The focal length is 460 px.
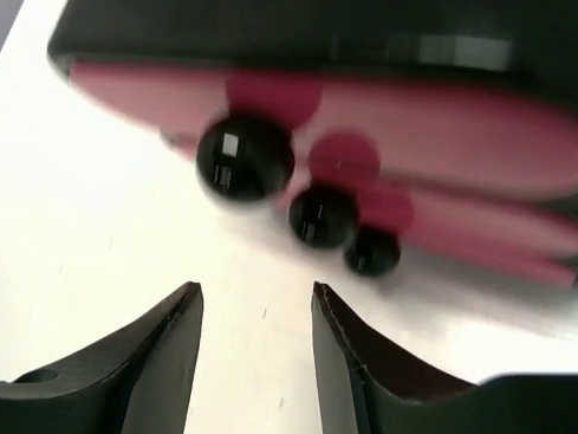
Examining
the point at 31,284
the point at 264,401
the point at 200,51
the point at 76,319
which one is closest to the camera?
the point at 200,51

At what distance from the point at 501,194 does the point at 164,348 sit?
0.10 metres

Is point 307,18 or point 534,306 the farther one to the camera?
point 534,306

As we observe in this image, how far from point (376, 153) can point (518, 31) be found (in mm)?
56

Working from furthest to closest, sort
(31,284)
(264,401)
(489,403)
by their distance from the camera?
(31,284) → (264,401) → (489,403)

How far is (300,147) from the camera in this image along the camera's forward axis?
156 mm

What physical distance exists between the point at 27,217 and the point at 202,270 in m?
0.25

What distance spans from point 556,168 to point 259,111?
0.257ft

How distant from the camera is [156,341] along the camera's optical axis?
0.09m

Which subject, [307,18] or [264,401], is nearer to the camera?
[307,18]

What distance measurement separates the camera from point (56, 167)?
18.53 inches

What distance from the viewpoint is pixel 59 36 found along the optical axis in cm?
16.1

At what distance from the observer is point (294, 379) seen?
0.899 ft

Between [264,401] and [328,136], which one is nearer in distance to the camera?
[328,136]

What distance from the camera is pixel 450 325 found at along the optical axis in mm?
242

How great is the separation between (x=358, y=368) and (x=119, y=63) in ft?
0.39

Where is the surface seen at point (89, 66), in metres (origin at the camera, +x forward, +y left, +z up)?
(0.158, 0.068, 0.051)

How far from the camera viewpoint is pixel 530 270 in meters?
0.20

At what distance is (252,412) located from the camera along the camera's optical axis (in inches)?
11.04

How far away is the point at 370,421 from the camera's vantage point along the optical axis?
6.1 cm

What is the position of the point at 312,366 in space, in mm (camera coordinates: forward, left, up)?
(272, -14, -89)

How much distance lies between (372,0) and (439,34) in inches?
0.70

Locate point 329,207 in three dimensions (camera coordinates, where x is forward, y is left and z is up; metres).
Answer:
(0.183, -0.016, 0.004)
